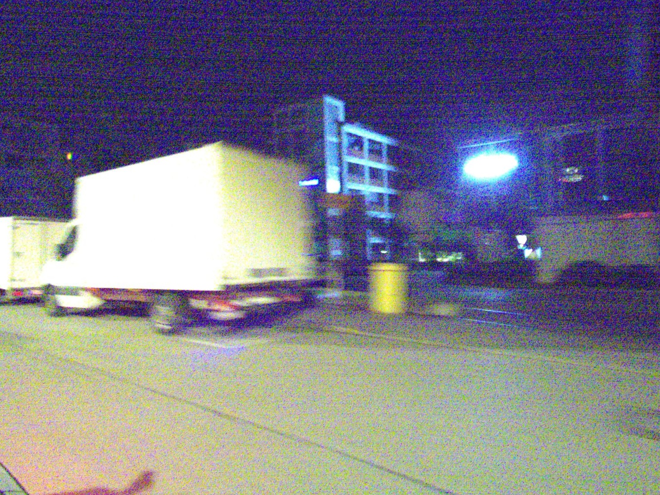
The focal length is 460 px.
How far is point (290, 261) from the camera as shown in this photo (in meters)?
8.53

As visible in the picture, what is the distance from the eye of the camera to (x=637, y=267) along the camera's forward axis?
15898 mm

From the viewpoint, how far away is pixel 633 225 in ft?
56.6

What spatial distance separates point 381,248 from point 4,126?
62.5 metres

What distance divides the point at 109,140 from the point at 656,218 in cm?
2431

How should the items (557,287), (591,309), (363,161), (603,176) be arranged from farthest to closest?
(363,161)
(603,176)
(557,287)
(591,309)

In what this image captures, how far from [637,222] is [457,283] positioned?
8.50m

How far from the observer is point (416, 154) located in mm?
72925

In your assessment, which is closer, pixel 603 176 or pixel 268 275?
pixel 268 275

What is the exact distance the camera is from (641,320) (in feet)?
32.0

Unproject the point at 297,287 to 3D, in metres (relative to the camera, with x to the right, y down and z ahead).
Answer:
(-0.59, 0.71, 8.74)

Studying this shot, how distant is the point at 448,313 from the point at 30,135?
73775 mm

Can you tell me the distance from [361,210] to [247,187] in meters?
26.4

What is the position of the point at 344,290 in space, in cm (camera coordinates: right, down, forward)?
(47, 127, 1404)

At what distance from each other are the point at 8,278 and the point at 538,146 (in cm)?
5654

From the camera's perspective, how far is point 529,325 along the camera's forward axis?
9.69 metres

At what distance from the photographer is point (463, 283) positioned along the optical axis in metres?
22.8

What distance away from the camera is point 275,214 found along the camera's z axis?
325 inches

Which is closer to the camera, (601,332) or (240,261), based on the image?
(240,261)

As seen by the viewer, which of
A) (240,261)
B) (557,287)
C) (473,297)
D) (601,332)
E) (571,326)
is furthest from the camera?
(557,287)

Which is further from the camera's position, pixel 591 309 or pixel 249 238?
pixel 591 309

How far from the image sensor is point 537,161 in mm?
54511

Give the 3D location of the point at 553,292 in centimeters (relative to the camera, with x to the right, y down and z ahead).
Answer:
(823, 162, 1659)
